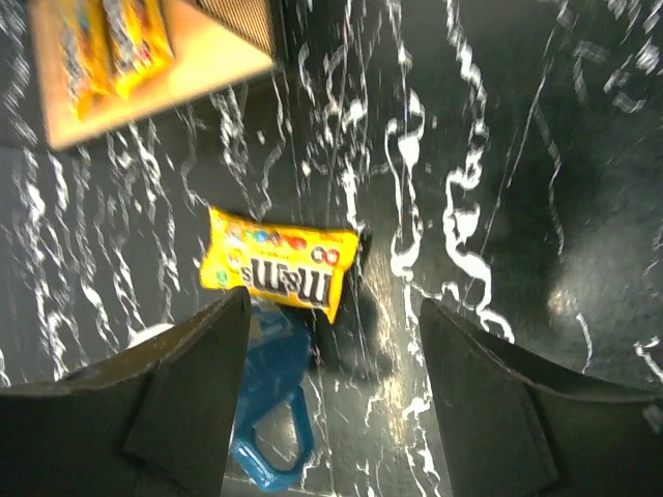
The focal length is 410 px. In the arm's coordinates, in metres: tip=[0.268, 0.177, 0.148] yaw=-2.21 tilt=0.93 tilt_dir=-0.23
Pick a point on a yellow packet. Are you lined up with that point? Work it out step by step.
Yellow packet: pixel (286, 264)
Where the gripper would land if lowered straight down: (429, 272)
Gap right in the picture ~ -0.100 m
Gap up in the picture ~ 0.004 m
Picture right, in the arm's axes = (cos(yaw), sin(yaw)) = (cos(-2.21), sin(-2.21)) = (-0.597, -0.803)
Picture up, in the arm's axes = (-sin(yaw), cos(yaw)) = (0.803, -0.597)
Move = gap right * picture right + gap up * picture up = -0.100 * (-0.597, -0.803) + 0.004 * (0.803, -0.597) = (0.063, 0.078) m
New position = tip + move = (0.268, 0.177) + (0.063, 0.078) = (0.331, 0.255) m
Length of the move = sqrt(0.063**2 + 0.078**2) = 0.100 m
Lined up (within 0.02 m)? 0.100 >= 0.02, so no
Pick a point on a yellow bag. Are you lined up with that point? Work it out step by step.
Yellow bag: pixel (84, 46)
Where the gripper would land if lowered straight down: (429, 272)
Gap right in the picture ~ -0.289 m
Gap up in the picture ~ 0.193 m
Picture right, in the arm's axes = (cos(yaw), sin(yaw)) = (cos(-2.21), sin(-2.21)) = (-0.597, -0.803)
Picture up, in the arm's axes = (-sin(yaw), cos(yaw)) = (0.803, -0.597)
Move = gap right * picture right + gap up * picture up = -0.289 * (-0.597, -0.803) + 0.193 * (0.803, -0.597) = (0.328, 0.117) m
New position = tip + move = (0.268, 0.177) + (0.328, 0.117) = (0.596, 0.294) m
Length of the move = sqrt(0.328**2 + 0.117**2) = 0.348 m
Lined up (within 0.02 m)? 0.348 >= 0.02, so no
